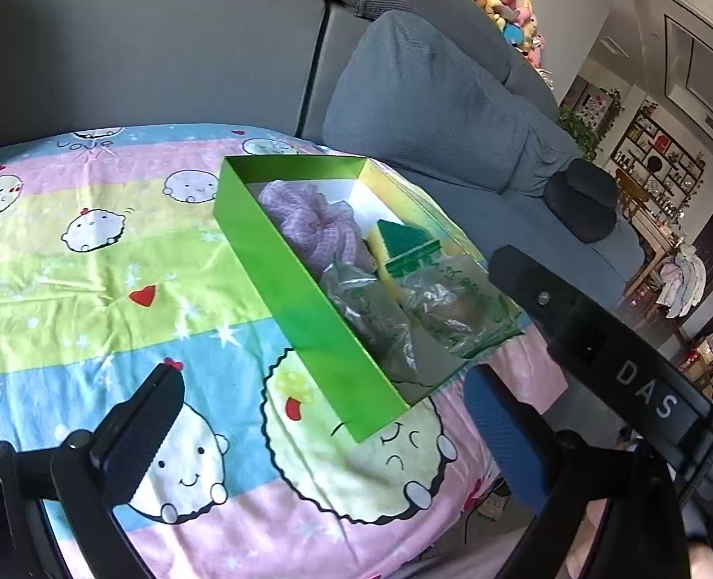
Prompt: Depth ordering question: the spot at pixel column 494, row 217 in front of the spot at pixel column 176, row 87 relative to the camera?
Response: No

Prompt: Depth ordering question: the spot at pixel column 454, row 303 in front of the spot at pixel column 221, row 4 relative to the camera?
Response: Yes

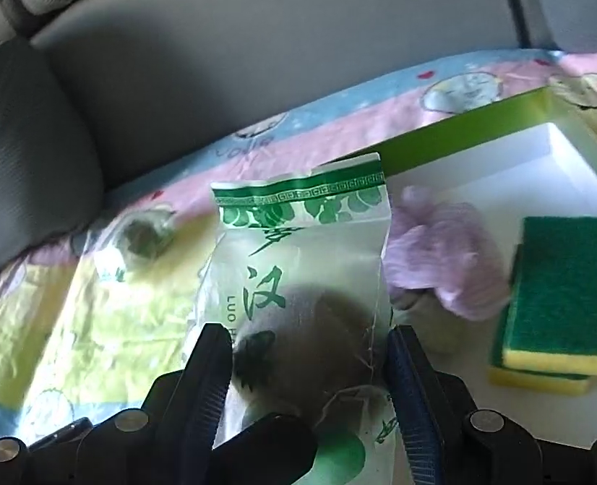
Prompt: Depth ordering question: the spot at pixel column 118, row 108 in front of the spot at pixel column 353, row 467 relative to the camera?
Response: No

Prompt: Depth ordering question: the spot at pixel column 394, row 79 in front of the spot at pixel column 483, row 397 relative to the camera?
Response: No

